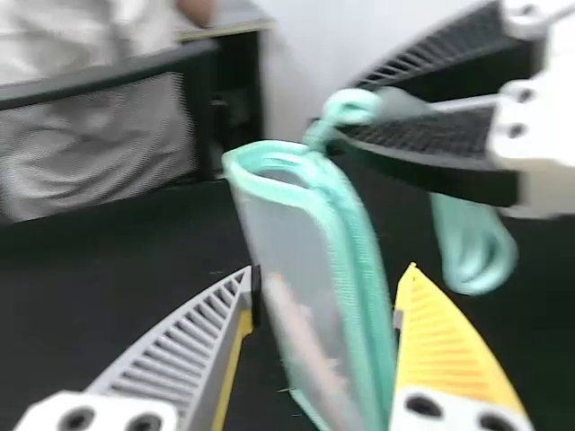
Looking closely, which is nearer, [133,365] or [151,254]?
[133,365]

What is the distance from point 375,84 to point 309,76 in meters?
1.47

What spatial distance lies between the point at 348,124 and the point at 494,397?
0.11m

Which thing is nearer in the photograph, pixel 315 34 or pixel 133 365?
pixel 133 365

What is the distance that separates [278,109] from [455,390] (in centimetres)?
162.6

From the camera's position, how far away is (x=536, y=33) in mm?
129

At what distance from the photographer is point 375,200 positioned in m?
0.55

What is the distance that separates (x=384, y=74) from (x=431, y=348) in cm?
10.8

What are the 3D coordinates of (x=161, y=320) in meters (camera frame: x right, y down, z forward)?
(-0.117, 0.110, 0.410)

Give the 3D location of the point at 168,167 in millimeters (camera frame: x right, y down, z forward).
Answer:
(-195, -76, 728)

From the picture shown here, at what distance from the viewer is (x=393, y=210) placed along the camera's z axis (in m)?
0.53

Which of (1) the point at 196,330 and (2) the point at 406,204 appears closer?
(1) the point at 196,330

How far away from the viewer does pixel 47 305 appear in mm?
434

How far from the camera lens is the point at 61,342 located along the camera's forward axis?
0.40 meters

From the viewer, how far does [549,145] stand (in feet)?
0.33

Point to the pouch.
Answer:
(311, 295)

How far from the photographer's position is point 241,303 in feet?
0.39

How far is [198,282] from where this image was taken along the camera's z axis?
0.45m
